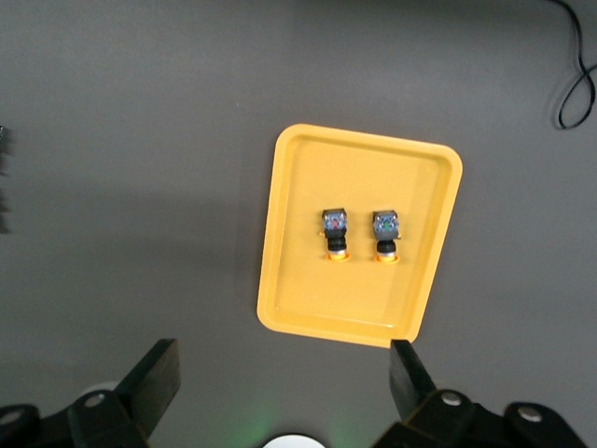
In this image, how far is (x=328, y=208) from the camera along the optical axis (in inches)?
21.88

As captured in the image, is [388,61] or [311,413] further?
[311,413]

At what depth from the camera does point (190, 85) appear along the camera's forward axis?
516mm

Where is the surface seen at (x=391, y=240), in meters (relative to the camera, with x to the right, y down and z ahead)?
(0.135, 0.022, 0.539)

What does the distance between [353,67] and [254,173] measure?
0.674ft

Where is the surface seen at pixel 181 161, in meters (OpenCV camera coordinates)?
(-0.183, -0.097, 0.550)

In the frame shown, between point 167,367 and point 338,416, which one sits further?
point 338,416

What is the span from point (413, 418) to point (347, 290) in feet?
1.658

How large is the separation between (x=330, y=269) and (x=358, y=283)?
52 mm

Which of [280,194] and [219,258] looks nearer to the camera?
[280,194]

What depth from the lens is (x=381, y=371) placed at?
641mm

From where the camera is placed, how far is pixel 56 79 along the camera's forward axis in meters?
0.524

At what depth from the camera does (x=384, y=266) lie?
580 mm

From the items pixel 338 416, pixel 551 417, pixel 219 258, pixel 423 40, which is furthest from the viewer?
pixel 338 416

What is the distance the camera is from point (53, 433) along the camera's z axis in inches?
3.93

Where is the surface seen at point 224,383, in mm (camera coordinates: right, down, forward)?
(-143, 294, 669)

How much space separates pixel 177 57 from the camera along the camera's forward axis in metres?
0.506

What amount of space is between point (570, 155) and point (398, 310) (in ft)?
1.119

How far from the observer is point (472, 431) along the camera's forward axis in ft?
0.310

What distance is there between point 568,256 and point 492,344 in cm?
18.9

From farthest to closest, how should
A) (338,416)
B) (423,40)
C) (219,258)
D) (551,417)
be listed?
(338,416) → (219,258) → (423,40) → (551,417)

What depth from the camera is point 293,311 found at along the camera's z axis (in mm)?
614

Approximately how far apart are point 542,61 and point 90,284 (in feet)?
2.544
